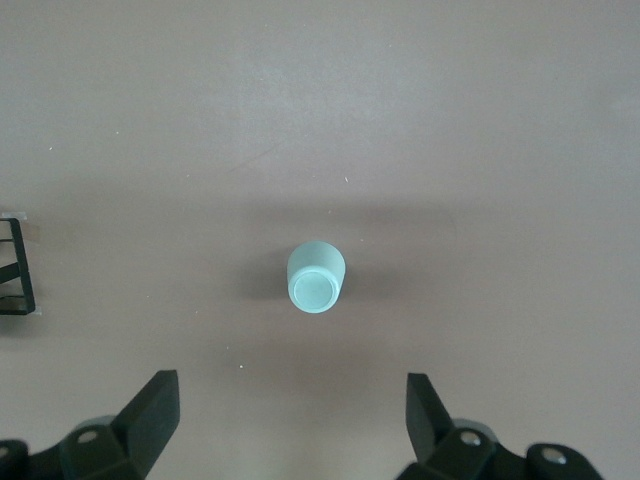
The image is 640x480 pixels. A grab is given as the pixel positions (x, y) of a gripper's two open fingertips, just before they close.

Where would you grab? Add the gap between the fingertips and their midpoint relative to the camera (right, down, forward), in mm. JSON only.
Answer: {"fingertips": [[282, 273], [347, 280]], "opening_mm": 77, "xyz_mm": [-9, 41, 455]}

